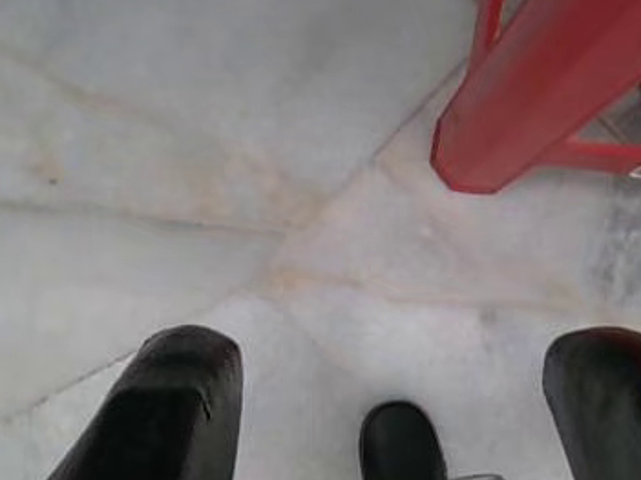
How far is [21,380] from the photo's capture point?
64.7 cm

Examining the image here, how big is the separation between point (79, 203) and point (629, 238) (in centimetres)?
48.4

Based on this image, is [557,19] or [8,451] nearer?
[557,19]

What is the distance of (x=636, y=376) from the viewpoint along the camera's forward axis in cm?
7.9

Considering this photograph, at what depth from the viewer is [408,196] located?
659mm

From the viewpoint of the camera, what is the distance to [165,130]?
0.675 meters

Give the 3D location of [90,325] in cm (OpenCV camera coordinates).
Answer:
(-19.9, 7.6, 65.2)

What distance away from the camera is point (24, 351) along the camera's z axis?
25.59 inches

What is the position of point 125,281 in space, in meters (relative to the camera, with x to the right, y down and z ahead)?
(-0.169, 0.038, 0.657)

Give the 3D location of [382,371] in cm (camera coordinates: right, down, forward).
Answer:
(5.5, 11.5, 63.9)

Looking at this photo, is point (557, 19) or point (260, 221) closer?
point (557, 19)

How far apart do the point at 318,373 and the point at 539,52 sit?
335 millimetres

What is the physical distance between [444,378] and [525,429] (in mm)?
83

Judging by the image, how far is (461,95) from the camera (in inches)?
22.71

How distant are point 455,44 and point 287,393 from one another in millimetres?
342

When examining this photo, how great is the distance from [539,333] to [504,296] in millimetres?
44

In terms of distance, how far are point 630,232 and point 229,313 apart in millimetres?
360

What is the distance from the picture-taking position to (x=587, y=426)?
0.088 metres

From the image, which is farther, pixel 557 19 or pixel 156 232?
pixel 156 232

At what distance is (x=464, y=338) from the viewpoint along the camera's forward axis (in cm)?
64.2

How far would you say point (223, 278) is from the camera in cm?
65.5
